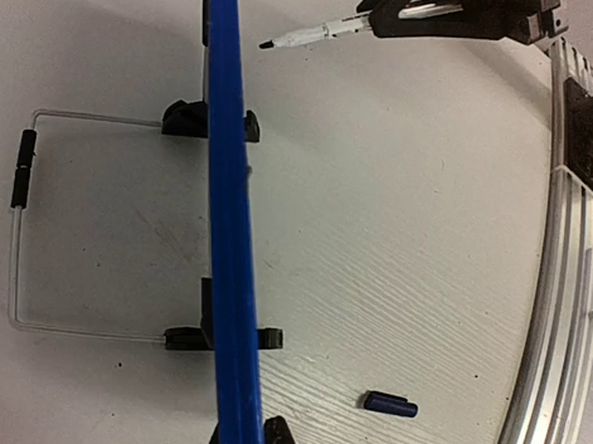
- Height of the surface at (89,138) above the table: 0 mm.
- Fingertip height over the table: 172 mm.
